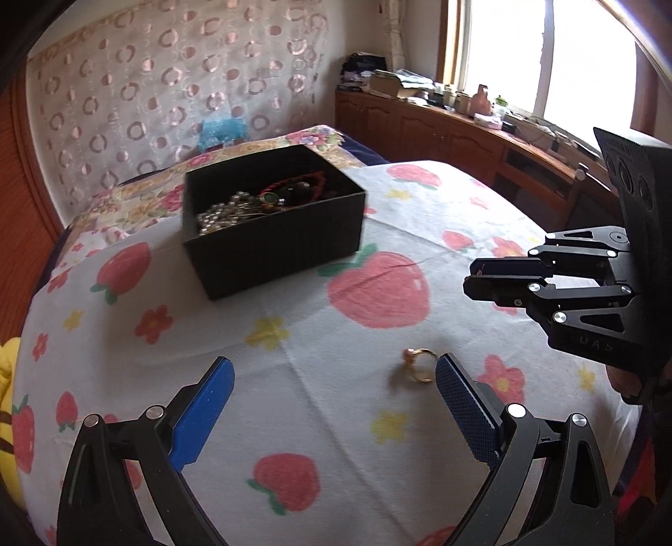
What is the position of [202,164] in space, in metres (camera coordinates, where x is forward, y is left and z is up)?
(1.014, 0.634, 0.577)

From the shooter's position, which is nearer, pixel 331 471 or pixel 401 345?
pixel 331 471

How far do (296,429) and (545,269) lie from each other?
7.08 inches

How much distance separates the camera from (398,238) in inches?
9.04

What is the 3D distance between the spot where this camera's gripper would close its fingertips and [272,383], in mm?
42

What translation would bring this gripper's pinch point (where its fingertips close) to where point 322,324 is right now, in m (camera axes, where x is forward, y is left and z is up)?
(0.037, 0.008, 0.010)

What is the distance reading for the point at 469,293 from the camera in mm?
151

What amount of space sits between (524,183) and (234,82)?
1.954 m

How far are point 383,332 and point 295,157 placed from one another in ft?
0.642

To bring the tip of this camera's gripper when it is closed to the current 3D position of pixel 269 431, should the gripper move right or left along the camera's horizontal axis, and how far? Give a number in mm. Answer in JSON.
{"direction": "left", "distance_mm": 35}

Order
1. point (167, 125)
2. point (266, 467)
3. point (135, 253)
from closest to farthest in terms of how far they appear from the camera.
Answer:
point (266, 467), point (135, 253), point (167, 125)

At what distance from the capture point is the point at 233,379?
108 mm

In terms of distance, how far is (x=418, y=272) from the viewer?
7.93 inches

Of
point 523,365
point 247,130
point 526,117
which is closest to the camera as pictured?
point 523,365

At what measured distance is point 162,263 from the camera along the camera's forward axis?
200mm

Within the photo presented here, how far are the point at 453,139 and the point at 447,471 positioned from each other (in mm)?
1479

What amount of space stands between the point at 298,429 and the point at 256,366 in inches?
1.79

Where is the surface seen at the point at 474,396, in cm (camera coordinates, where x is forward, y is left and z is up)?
(7.4, -4.8, -3.8)

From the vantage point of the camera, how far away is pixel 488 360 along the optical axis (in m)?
0.149

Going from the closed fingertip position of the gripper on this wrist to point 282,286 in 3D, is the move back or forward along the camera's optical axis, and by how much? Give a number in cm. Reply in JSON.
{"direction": "forward", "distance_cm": 5.6}

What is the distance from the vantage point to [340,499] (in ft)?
0.315

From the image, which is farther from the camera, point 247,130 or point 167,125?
point 247,130

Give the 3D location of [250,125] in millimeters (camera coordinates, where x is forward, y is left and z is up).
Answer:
(1630, 649, 1229)

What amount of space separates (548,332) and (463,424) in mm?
69

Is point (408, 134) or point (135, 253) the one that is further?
point (408, 134)

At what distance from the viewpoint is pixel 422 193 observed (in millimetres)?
294

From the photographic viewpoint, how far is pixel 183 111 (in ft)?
4.211
